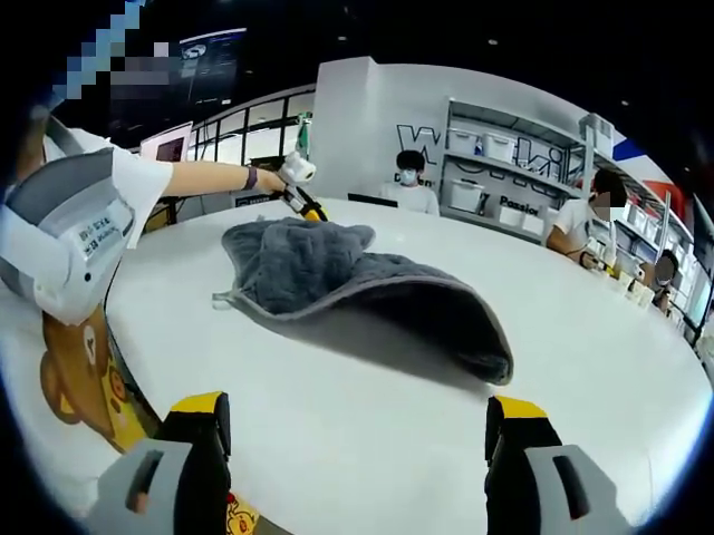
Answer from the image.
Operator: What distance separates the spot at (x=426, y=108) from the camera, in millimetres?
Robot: 2069 millimetres
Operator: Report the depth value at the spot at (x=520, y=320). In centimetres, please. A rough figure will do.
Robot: 28 centimetres
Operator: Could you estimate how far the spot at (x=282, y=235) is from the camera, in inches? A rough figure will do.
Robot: 12 inches
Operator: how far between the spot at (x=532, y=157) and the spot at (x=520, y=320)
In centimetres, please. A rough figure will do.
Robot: 274 centimetres
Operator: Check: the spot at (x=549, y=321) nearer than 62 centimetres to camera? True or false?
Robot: true
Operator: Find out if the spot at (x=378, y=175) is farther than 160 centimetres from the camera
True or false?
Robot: true
